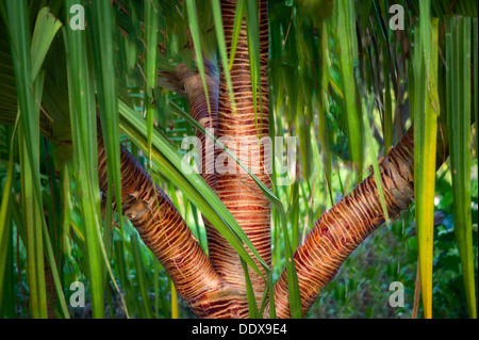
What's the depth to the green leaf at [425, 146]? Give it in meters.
1.813 meters.
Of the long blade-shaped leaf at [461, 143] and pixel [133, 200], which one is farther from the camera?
Pixel [133, 200].
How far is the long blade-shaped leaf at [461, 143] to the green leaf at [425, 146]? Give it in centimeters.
8.7 centimeters.
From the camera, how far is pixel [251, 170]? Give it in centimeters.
252.9 centimeters.
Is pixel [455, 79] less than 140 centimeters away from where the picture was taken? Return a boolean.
False
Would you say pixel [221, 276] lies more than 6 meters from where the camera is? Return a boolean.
False
